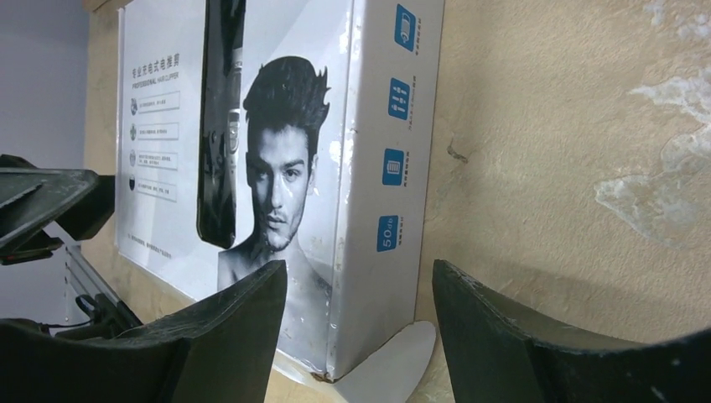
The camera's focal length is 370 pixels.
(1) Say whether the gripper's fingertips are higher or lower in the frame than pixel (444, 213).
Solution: lower
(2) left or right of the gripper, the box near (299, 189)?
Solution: left
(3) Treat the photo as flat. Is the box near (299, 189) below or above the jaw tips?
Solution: above
